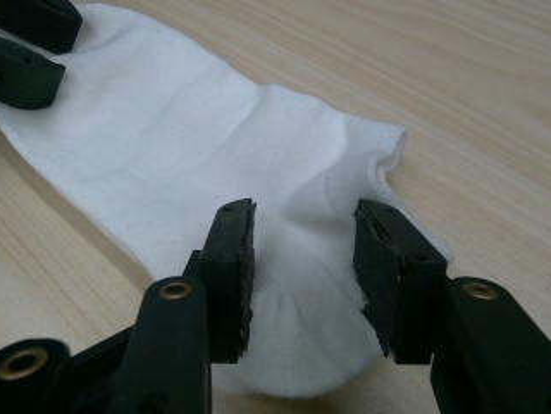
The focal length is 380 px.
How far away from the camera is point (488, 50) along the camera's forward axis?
0.539ft

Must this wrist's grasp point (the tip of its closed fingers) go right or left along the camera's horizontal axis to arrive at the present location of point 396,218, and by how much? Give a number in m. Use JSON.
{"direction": "right", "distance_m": 0.020}

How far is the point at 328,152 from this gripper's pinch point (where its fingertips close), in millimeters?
25

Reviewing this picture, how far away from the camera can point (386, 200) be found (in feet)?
0.329

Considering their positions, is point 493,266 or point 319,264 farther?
point 493,266

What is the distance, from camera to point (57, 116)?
0.139m

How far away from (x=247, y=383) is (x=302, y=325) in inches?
0.71

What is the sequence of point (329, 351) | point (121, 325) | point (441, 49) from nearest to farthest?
point (329, 351)
point (121, 325)
point (441, 49)

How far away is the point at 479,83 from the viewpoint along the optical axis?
15.5 cm

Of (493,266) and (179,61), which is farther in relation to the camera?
(179,61)

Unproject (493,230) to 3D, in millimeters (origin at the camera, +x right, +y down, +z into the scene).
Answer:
(71, 8, 122)

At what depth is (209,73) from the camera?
0.149 metres

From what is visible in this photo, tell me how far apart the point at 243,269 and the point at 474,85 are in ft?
0.443

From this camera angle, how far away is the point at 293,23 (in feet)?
0.576

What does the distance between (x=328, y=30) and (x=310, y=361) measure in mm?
147

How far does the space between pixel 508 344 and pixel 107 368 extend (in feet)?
0.204

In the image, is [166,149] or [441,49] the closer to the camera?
[166,149]

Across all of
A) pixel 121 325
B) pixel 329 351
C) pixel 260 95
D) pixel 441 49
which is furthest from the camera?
pixel 441 49

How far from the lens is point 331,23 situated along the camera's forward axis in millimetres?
175

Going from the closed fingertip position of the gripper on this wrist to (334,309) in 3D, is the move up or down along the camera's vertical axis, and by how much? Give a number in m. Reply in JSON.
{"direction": "down", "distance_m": 0.018}

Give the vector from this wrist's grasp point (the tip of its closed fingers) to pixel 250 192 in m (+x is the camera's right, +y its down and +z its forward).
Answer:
(-0.016, -0.011, -0.001)

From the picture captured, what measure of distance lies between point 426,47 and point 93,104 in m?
0.142

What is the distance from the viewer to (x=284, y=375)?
84 mm

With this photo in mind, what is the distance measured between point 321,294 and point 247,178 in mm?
42

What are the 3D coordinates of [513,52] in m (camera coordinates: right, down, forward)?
(0.105, -0.068, 0.164)

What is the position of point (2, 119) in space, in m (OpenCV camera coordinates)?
(-0.102, -0.033, 0.138)

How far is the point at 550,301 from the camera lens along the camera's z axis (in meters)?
0.111
